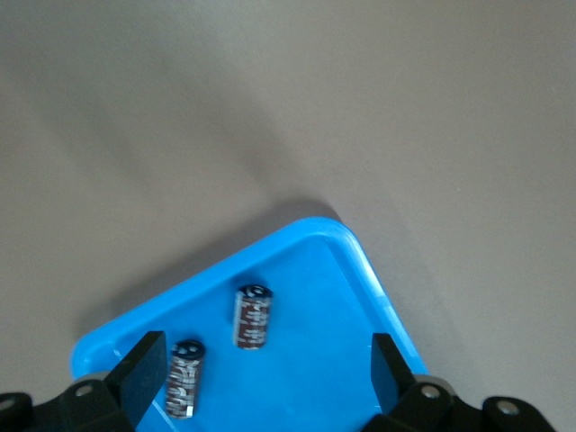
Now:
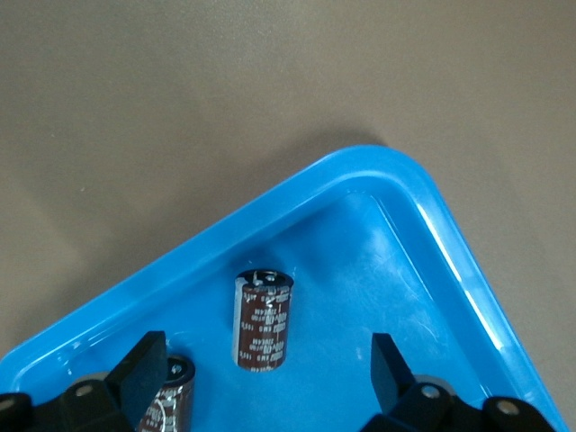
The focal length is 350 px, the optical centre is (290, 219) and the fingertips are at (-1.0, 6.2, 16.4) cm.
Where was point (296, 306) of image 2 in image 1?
[274, 308]
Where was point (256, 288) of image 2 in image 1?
[249, 298]
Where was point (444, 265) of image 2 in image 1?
[364, 290]
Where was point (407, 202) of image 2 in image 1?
[343, 251]
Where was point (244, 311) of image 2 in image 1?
[241, 312]
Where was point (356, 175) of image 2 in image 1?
[312, 234]
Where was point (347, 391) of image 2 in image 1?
[308, 364]
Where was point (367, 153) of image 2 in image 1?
[318, 222]
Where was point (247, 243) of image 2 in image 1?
[245, 271]
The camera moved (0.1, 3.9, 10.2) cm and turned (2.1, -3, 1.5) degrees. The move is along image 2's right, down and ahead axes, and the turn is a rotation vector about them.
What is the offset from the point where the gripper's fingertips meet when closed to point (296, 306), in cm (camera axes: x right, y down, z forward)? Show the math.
Match in image 1: (274, 308)
Lens distortion: small
Corrected for the turn = (274, 308) rotated by (-2.1, 3, -1.5) degrees = (295, 322)
Shift in y = 322 - 306 = 16 px
Pixels from centre = 322 - 219 = 103 px
Depth = (focal length · move down - pixels from centre · move ahead) / shift = (350 · 3.9 - 103 · 10.2) / 16 = (1365 - 1050.6) / 16 = 314.4 / 16 = 19.6 cm
Right of the camera = (x - centre x) · depth / focal length = (296 - 290) · 19.6 / 350 = 0.3 cm
Down from the camera = (y - centre y) · depth / focal length = (306 - 219) · 19.6 / 350 = 4.9 cm
From the fingertips = (right, down, depth) - fingertips = (0.3, 4.9, 19.6) - (-1.0, 6.2, 16.4) = (1.3, -1.3, 3.2) cm
Would closing now pinch that exact spot? no
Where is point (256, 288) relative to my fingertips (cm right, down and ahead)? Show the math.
Match in image 1: (249, 298)
Lens distortion: small
Corrected for the turn = (249, 298) rotated by (-2.1, 3, -1.5) degrees = (269, 312)
Shift in y = 312 - 288 = 24 px
Pixels from centre = 312 - 219 = 93 px
Depth = (focal length · move down - pixels from centre · move ahead) / shift = (350 · 3.9 - 93 · 10.2) / 24 = (1365 - 948.6) / 24 = 416.4 / 24 = 17.3 cm
Right of the camera = (x - centre x) · depth / focal length = (256 - 290) · 17.3 / 350 = -1.7 cm
Down from the camera = (y - centre y) · depth / focal length = (288 - 219) · 17.3 / 350 = 3.4 cm
From the fingertips = (right, down, depth) - fingertips = (-1.7, 3.4, 17.3) - (-1.0, 6.2, 16.4) = (-0.7, -2.8, 0.9) cm
Would closing now pinch that exact spot? no
